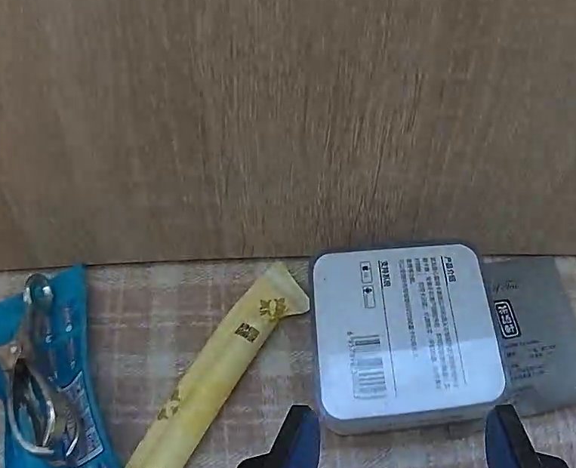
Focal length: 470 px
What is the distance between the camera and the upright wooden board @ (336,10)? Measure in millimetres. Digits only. 121
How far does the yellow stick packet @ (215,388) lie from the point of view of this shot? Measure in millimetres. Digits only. 158
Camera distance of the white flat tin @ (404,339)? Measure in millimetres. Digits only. 146
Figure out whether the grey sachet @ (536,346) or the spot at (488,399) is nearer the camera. spot at (488,399)
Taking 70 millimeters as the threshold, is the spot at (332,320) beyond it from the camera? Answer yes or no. yes
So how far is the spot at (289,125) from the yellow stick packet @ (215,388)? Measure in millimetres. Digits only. 93
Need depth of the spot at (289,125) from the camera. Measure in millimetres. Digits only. 150
